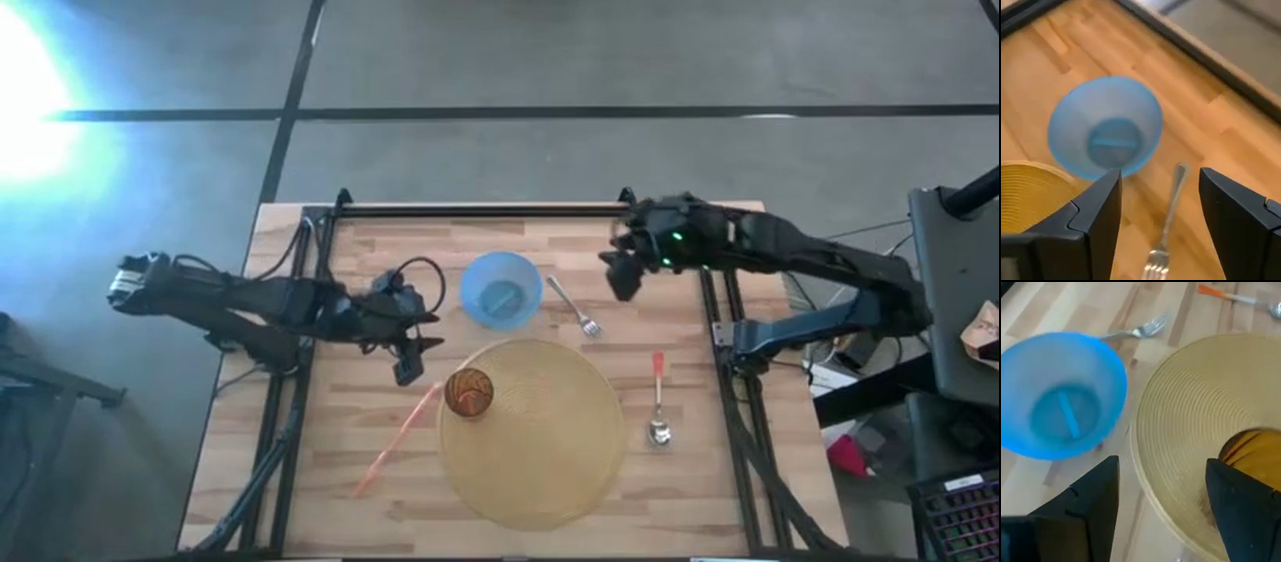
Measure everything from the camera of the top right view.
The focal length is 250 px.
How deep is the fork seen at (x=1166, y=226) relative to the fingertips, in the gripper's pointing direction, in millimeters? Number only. 194
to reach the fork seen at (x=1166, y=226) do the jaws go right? yes
